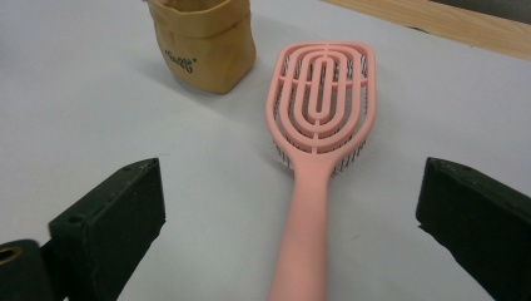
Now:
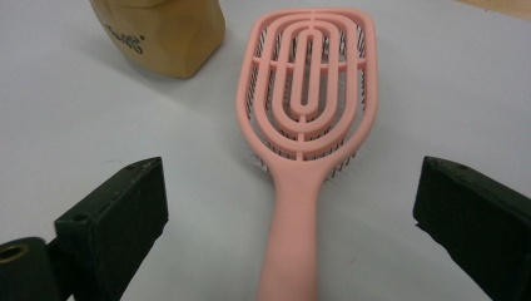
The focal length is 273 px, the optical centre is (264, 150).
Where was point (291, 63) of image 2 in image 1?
[309, 81]
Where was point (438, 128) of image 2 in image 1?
[430, 137]
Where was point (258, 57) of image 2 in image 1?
[283, 76]
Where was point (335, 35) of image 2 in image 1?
[343, 61]
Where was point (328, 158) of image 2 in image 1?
[337, 152]
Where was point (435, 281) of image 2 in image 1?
[425, 256]
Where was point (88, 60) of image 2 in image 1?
[144, 78]
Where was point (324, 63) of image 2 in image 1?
[335, 82]
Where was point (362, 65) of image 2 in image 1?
[364, 84]
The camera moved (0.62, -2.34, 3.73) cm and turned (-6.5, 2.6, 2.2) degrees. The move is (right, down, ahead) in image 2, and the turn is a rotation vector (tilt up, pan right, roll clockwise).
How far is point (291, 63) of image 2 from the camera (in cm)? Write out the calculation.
In image 1: (309, 81)
Lens distortion: small
Corrected for the turn = (309, 81) rotated by (6.5, -2.6, -2.2) degrees = (294, 46)
Disparity in y = 46 - 63 = -17 px
Pixels from centre = 46 - 150 = -104 px
Depth = (focal length · move down - pixels from centre · move ahead) / disparity = (273 · (-2.34) - (-104) · 3.73) / (-17) = (-638.82 - (-387.92)) / (-17) = -250.9 / (-17) = 14.8 cm
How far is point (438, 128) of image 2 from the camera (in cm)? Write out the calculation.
In image 1: (430, 137)
Lens distortion: small
Corrected for the turn = (430, 137) rotated by (6.5, -2.6, -2.2) degrees = (414, 100)
Disparity in y = 100 - 128 = -28 px
Pixels from centre = 100 - 150 = -50 px
Depth = (focal length · move down - pixels from centre · move ahead) / disparity = (273 · (-2.34) - (-50) · 3.73) / (-28) = (-638.82 - (-186.5)) / (-28) = -452.32 / (-28) = 16.2 cm
